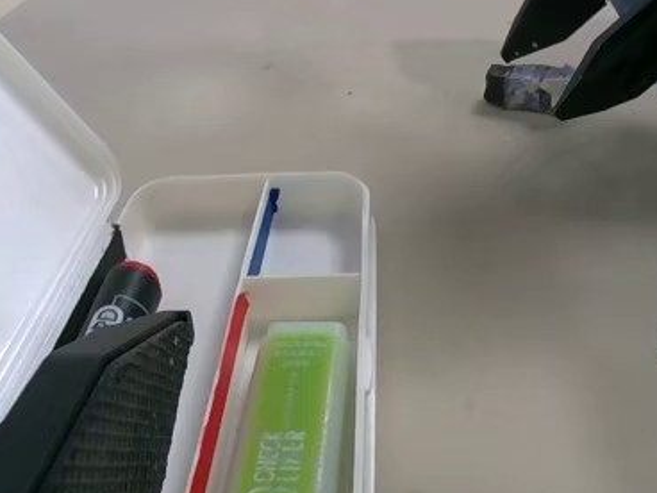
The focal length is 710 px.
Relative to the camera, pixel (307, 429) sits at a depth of 15.4 cm.
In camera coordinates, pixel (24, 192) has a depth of 21.2 cm.
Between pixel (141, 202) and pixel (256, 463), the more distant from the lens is pixel (141, 202).
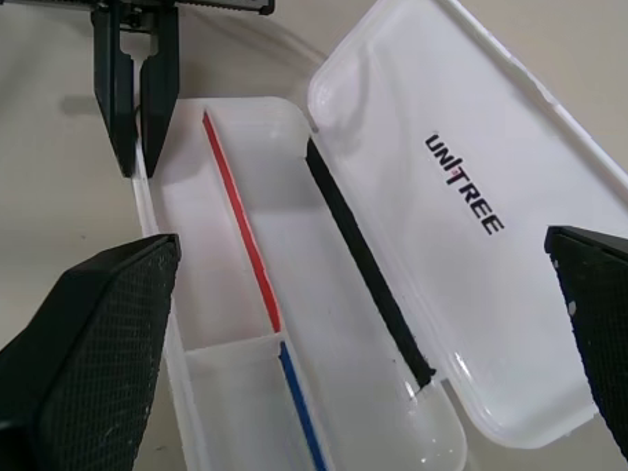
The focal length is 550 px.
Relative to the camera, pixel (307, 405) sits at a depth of 19.6 cm.
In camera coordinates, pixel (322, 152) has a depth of 26.0 cm.
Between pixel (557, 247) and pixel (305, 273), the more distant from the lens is pixel (305, 273).
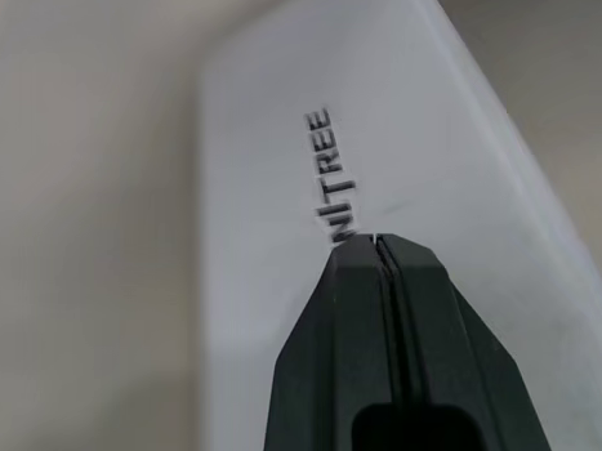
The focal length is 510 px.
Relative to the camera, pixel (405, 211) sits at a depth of 10.4 cm.
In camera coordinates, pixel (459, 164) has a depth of 10.5 cm.
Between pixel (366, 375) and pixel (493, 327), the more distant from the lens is pixel (493, 327).
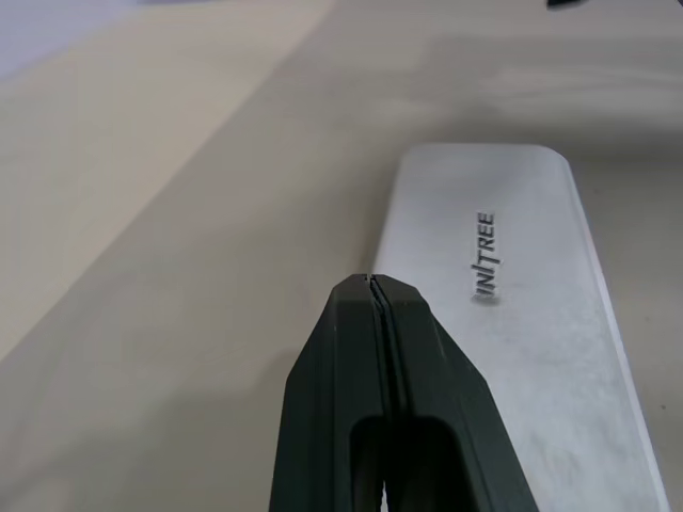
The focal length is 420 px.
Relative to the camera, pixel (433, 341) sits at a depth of 6.7 cm.
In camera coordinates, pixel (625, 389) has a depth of 10.8 cm.
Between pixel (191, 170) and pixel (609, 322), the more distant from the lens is pixel (191, 170).
